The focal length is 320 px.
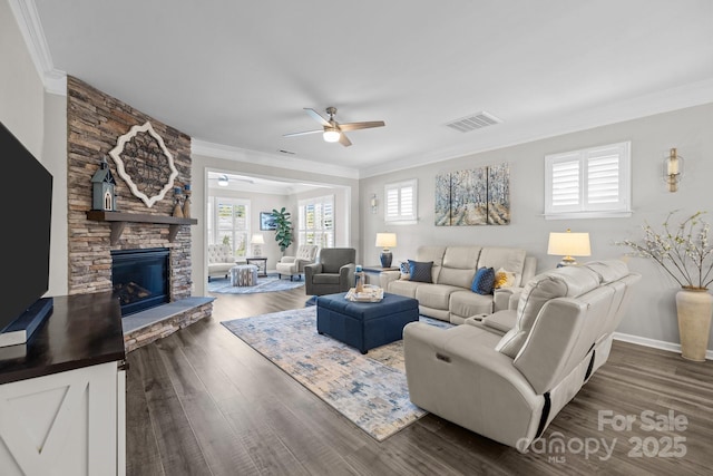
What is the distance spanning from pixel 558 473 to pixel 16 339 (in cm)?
254

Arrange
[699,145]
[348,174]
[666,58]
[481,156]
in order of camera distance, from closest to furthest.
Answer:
[666,58]
[699,145]
[481,156]
[348,174]

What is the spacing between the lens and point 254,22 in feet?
7.38

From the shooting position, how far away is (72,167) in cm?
313

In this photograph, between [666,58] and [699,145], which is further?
[699,145]

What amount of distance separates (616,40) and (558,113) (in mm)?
1546

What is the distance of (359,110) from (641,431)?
3737 millimetres

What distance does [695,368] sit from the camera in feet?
9.59

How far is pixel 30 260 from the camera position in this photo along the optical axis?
1496 millimetres

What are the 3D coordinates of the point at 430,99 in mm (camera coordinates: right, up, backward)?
(824, 1536, -3520)

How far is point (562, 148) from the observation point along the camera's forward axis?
13.6 feet

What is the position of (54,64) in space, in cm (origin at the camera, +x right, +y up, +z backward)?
(-269, 154, -281)

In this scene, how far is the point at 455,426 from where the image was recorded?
207 cm

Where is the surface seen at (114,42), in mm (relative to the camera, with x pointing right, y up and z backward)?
(-1909, 1536, -2494)

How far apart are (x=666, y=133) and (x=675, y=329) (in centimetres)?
209

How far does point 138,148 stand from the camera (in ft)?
12.8

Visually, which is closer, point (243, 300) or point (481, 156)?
point (481, 156)

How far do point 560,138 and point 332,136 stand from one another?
3.02m

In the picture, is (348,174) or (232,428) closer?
(232,428)

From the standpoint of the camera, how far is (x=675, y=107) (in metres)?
3.33

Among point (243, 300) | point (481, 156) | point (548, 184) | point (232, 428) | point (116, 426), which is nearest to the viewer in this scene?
point (116, 426)

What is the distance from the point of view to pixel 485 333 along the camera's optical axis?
230 cm

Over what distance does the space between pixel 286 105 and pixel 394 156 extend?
9.66ft
